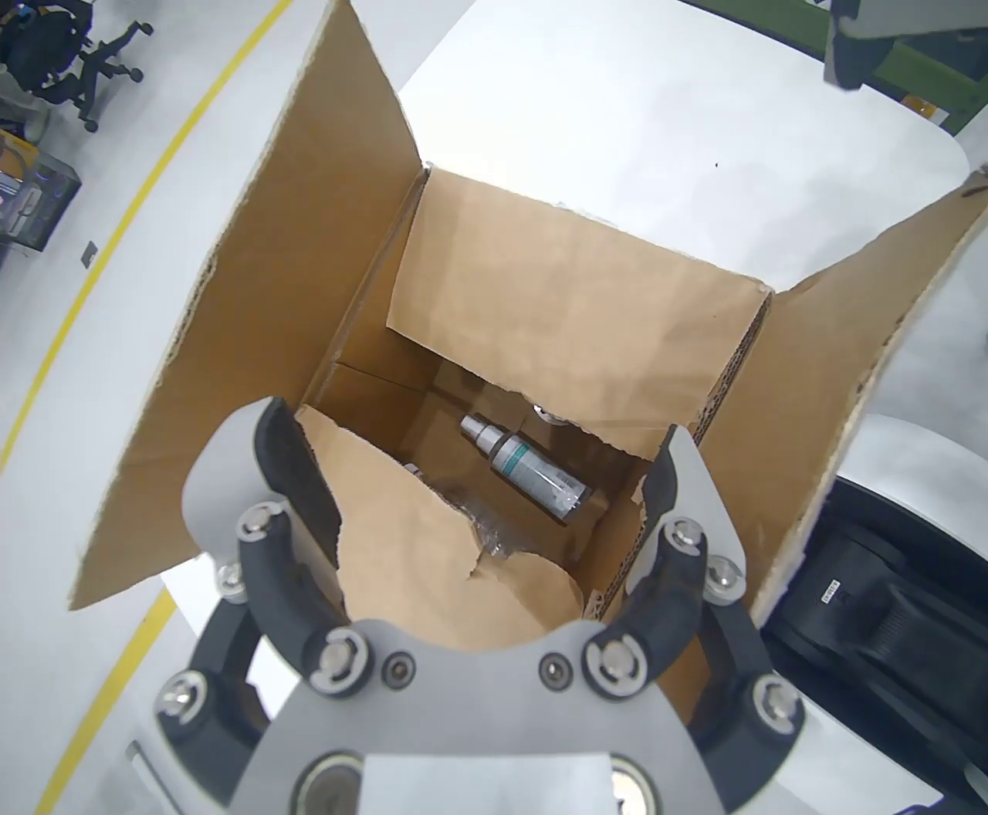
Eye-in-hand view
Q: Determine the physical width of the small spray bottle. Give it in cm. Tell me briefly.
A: The true width of the small spray bottle is 3.9 centimeters.
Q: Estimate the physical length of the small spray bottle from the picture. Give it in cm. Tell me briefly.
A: The longest side of the small spray bottle is approximately 13.6 centimeters.
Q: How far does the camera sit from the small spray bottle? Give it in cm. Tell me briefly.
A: Relative to the camera, the small spray bottle sits at a depth of 33.5 centimeters.
